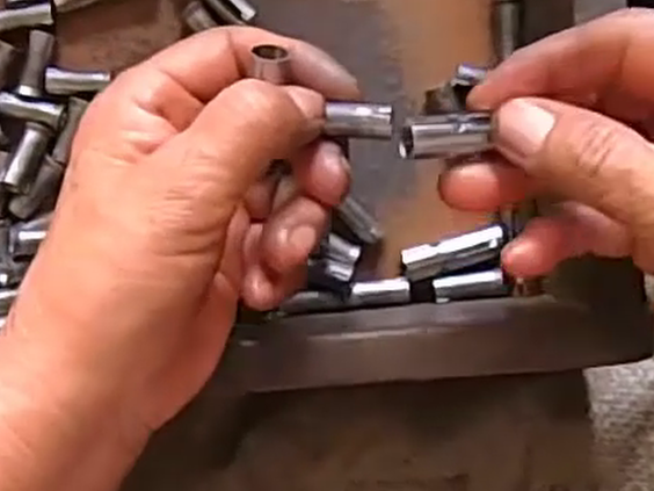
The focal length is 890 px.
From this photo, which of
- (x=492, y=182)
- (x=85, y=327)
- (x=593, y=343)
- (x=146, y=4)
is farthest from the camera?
(x=146, y=4)

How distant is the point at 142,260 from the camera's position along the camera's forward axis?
21.6cm

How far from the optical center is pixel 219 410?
0.344 metres

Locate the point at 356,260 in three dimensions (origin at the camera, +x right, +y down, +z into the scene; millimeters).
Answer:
(10, 5, 332)

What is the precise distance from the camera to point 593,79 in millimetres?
241

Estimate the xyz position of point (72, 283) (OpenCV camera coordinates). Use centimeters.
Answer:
(-6.3, 0.9, 21.8)

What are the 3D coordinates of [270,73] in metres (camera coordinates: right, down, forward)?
(-0.016, -0.048, 0.247)

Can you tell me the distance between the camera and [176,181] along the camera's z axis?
21.9 cm

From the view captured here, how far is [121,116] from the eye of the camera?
24.0cm

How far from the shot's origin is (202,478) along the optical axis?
34.5 centimetres

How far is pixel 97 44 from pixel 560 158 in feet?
0.603

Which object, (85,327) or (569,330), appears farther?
(569,330)

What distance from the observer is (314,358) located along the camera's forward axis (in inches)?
11.39

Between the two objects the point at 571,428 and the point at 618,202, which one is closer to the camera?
the point at 618,202

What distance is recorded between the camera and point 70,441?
0.229 metres

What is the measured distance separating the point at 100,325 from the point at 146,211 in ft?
0.098

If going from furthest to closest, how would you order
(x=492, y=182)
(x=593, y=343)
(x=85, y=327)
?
(x=593, y=343) → (x=492, y=182) → (x=85, y=327)

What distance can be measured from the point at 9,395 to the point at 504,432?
0.633ft

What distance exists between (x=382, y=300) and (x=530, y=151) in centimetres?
10.8

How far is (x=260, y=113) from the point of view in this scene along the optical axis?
223 mm

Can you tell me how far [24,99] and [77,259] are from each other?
126mm

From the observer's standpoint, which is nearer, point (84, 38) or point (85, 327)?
point (85, 327)

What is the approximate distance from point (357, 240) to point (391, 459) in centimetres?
8.4
